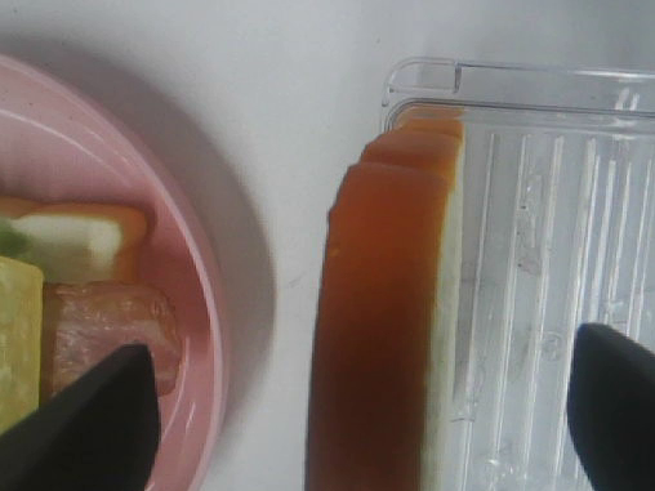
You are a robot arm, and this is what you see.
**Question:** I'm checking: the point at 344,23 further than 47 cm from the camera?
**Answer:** No

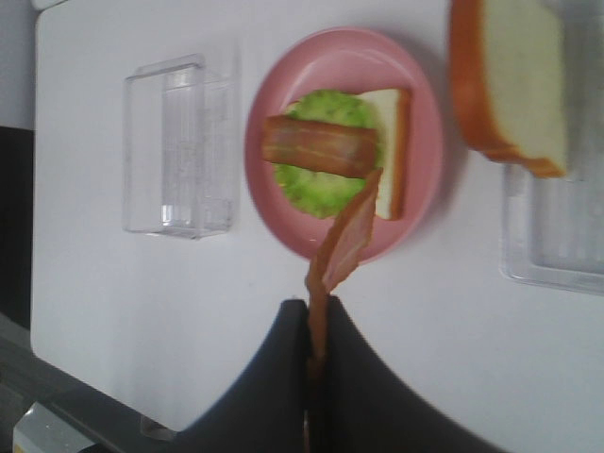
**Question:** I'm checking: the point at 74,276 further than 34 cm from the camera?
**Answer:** Yes

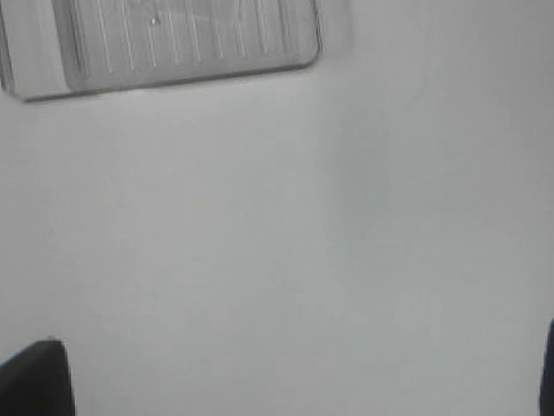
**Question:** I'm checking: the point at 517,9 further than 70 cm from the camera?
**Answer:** No

